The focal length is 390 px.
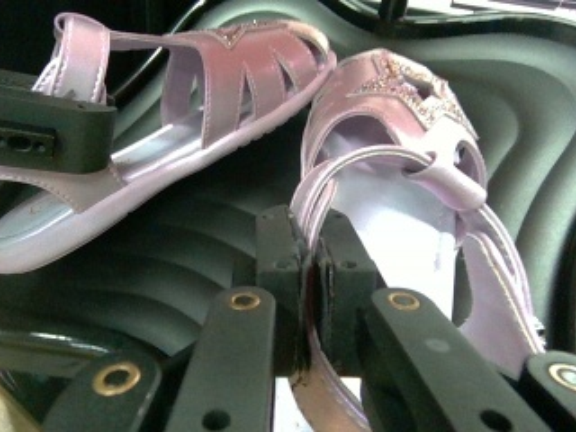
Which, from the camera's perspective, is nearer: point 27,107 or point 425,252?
point 27,107

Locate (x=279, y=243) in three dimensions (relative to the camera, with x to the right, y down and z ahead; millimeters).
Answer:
(-2, 6, 90)

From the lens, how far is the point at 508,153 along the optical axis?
189 millimetres

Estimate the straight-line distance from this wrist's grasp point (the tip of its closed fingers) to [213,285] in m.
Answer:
0.069

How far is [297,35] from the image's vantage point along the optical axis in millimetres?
181

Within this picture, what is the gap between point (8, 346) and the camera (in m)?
0.147

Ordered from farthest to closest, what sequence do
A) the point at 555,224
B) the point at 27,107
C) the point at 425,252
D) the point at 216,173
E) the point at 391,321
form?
the point at 216,173
the point at 555,224
the point at 425,252
the point at 27,107
the point at 391,321

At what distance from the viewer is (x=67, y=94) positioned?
0.409 feet

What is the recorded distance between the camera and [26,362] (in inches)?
5.90

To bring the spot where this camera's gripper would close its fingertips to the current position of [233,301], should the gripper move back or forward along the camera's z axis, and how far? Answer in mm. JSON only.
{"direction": "back", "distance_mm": 42}

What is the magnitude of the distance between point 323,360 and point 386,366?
21mm

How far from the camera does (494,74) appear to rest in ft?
0.713

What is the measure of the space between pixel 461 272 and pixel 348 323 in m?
0.082

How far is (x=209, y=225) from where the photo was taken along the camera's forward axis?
0.606ft

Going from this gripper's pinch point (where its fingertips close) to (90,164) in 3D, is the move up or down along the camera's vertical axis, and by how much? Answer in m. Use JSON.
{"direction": "up", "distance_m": 0.024}

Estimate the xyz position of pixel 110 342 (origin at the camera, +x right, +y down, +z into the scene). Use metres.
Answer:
(-0.069, 0.049, 0.147)

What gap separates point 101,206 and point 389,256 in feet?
0.361

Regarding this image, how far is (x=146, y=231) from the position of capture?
0.186m

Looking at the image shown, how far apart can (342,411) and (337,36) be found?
0.230 meters

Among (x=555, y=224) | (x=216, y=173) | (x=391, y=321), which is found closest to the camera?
(x=391, y=321)

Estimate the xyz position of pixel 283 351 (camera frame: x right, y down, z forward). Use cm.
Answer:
(-0.1, 2.6, 7.6)

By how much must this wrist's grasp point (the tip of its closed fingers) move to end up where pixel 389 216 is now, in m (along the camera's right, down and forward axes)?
(0.034, -0.006, 0.029)

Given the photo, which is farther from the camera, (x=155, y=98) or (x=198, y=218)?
(x=155, y=98)

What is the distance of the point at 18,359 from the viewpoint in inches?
5.88

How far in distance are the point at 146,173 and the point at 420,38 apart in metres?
0.184

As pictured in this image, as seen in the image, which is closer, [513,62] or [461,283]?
[461,283]

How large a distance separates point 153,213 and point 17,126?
0.085 meters
